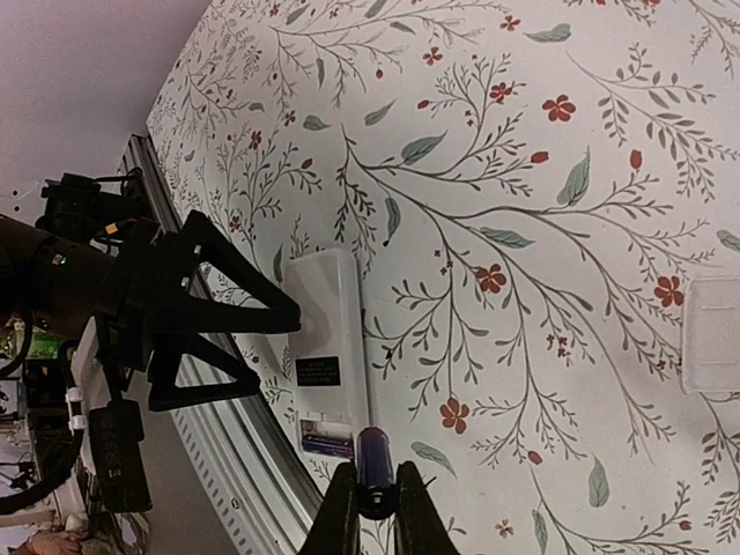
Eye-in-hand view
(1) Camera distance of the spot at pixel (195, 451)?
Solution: I'd say 0.345 meters.
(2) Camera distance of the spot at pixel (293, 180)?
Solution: I'd say 0.290 meters.
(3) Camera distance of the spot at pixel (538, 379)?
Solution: I'd say 0.171 meters.
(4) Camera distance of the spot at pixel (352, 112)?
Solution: I'd say 0.260 meters.
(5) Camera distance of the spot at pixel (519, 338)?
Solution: I'd say 0.179 meters.
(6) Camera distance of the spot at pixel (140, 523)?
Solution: I'd say 0.448 meters.
